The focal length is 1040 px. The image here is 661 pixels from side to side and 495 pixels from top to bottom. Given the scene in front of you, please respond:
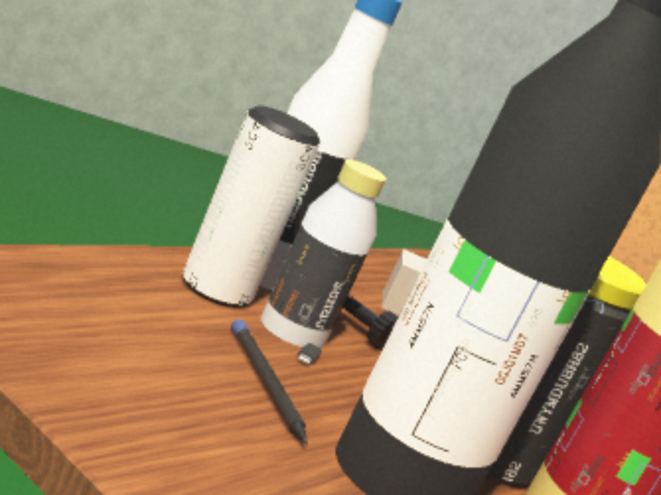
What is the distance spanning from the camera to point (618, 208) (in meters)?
0.522

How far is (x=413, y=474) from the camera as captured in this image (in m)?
0.566

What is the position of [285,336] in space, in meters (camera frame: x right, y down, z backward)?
(-0.031, 0.062, -0.725)

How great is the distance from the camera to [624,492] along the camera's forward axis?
1.870 ft

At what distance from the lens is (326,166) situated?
77.0cm

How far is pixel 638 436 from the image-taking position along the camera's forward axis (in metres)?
0.561

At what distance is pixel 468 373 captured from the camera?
54.5 centimetres

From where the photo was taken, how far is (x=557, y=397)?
2.078 feet

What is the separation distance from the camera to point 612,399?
1.875ft

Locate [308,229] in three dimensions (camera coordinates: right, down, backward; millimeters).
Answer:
(-14, -12, -711)
